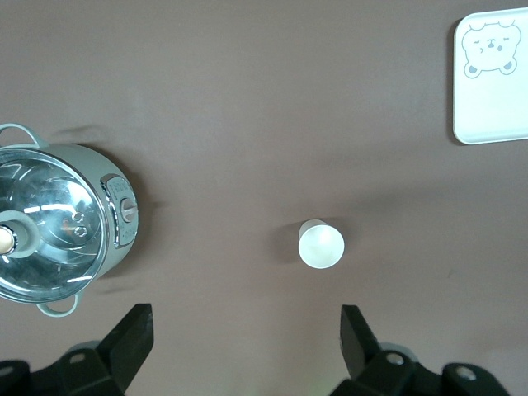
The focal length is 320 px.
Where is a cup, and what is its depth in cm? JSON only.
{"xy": [322, 243], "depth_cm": 52.6}
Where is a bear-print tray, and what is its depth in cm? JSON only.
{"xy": [490, 90], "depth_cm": 57.1}
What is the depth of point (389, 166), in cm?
59.8
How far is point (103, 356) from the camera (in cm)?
11.4
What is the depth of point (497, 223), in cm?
61.9
